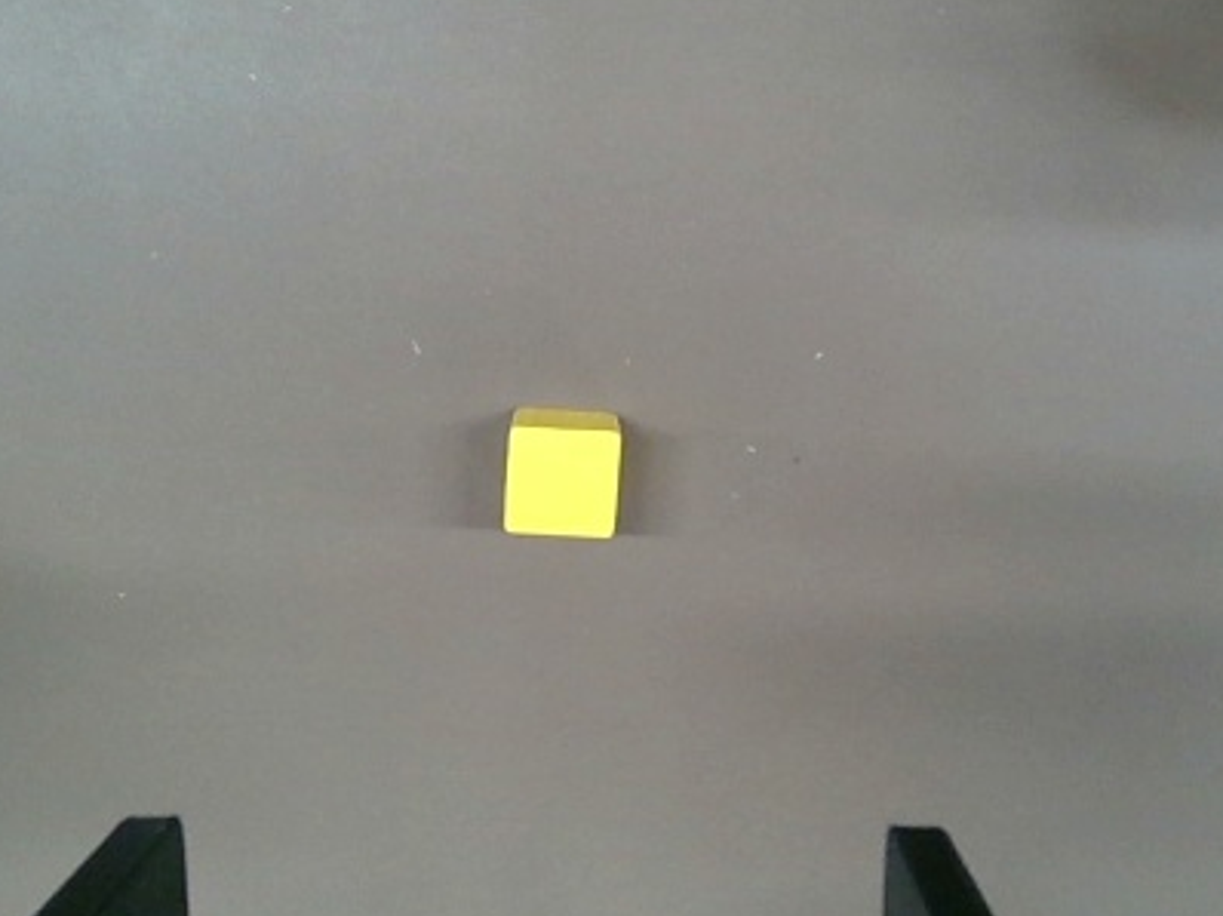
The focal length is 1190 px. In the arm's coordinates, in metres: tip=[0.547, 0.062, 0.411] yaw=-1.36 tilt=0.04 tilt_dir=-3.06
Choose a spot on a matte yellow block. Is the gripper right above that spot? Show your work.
Matte yellow block: pixel (563, 477)
Going straight down, the gripper lands at: (598, 417)
Offset right in the image ≈ -0.015 m
Offset up in the image ≈ -0.023 m
Image right, in the arm's axes = (cos(yaw), sin(yaw)) = (cos(-1.36), sin(-1.36)) = (0.209, -0.978)
Image up, in the arm's axes = (-sin(yaw), cos(yaw)) = (0.978, 0.209)
Move = offset right * image right + offset up * image up = -0.015 * (0.209, -0.978) + (-0.023) * (0.978, 0.209) = (-0.026, 0.010) m
Target = tip + move = (0.547, 0.062) + (-0.026, 0.010) = (0.521, 0.072) m
Distance to move = sqrt((-0.026)^2 + 0.010^2) = 0.028 m
Lined up (within 0.02 m)? 0.028 >= 0.02, so no
